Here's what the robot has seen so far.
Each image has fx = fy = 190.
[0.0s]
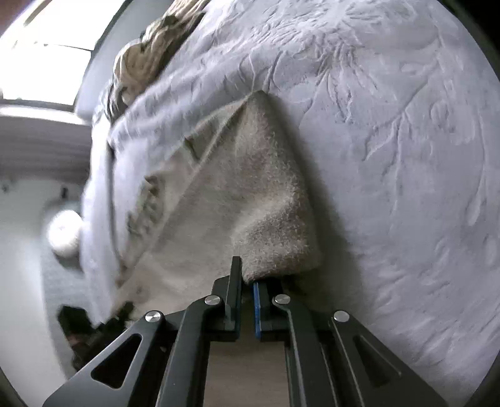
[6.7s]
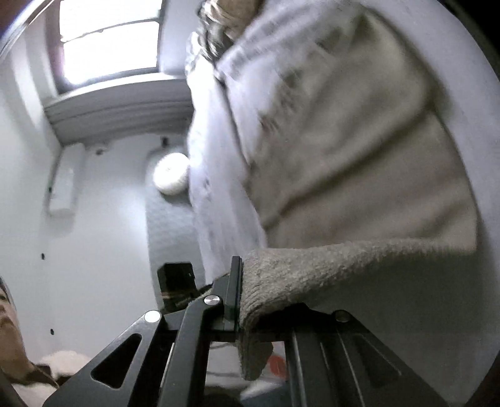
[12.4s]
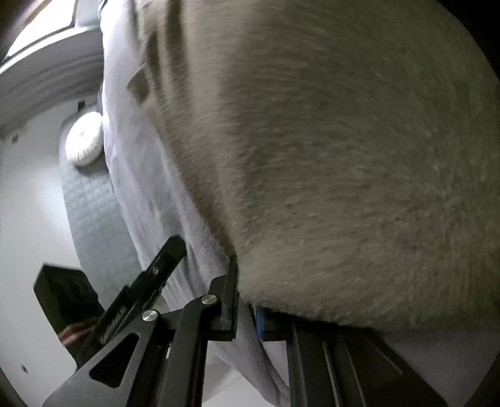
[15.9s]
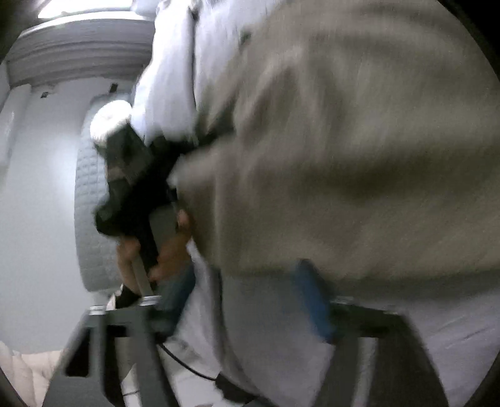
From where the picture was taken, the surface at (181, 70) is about 35.0 cm away.
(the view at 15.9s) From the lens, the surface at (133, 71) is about 132.4 cm away.
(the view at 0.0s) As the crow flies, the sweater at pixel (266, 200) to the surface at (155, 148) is 22.4 cm.
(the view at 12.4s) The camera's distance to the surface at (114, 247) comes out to 113.9 cm.
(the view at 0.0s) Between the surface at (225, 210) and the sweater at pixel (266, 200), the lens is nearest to the sweater at pixel (266, 200).
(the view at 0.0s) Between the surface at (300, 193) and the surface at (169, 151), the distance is 20.1 cm.
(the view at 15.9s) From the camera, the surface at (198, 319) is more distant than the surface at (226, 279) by 5.7 cm.
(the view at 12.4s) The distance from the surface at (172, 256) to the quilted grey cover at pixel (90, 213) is 125.0 cm.
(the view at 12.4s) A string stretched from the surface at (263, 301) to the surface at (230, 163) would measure 6.9 cm.
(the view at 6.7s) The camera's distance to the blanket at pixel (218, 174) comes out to 69.1 cm.
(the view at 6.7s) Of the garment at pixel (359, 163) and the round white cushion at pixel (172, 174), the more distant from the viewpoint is the round white cushion.
